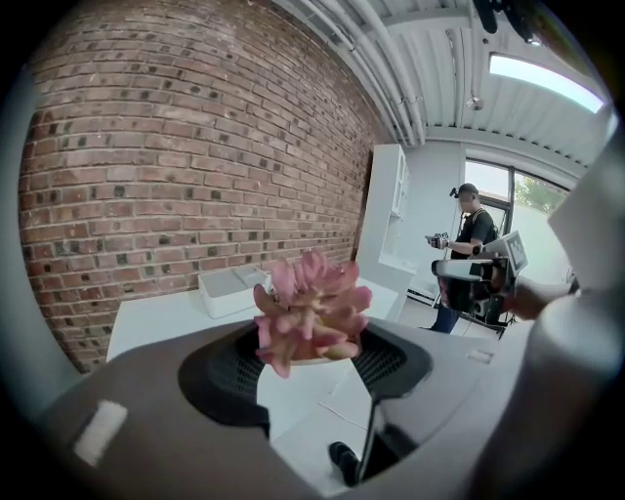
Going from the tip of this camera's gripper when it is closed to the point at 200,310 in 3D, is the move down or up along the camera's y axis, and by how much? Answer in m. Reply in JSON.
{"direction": "down", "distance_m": 0.170}

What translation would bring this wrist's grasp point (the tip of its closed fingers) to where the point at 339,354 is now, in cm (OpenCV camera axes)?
(0.8, 0.3, -4.2)

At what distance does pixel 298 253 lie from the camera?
0.953 m

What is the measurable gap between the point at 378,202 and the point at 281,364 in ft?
4.929

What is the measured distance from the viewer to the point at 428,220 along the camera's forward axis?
1.962m

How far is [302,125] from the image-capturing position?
70.0 cm

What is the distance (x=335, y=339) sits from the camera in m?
0.068

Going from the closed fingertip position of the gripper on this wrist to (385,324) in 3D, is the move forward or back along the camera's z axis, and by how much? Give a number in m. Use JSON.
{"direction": "back", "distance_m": 0.037}

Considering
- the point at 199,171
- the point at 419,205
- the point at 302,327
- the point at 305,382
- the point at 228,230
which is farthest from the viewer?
the point at 419,205

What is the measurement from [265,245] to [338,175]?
2.541 ft

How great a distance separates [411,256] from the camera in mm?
2149

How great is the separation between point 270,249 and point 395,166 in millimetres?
1341

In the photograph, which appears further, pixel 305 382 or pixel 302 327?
pixel 305 382

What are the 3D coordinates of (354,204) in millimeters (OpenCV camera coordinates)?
(438, -417, 1354)

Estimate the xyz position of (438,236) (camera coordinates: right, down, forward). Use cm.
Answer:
(111.6, -9.4, 102.9)

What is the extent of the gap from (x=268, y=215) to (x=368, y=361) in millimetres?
732

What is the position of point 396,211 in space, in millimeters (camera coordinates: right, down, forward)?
(924, -384, 1401)

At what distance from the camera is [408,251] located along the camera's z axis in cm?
217.4

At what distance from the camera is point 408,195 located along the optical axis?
6.911 ft

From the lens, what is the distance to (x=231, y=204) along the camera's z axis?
57.2cm

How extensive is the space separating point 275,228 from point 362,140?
125.1 centimetres

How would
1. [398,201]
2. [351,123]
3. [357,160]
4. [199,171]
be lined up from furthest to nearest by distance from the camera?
[398,201] → [357,160] → [351,123] → [199,171]

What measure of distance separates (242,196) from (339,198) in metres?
0.782

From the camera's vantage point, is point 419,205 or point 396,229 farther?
point 419,205

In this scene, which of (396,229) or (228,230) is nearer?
(228,230)

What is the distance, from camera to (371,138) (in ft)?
4.353

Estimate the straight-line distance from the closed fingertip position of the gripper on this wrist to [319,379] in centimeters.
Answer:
31.9
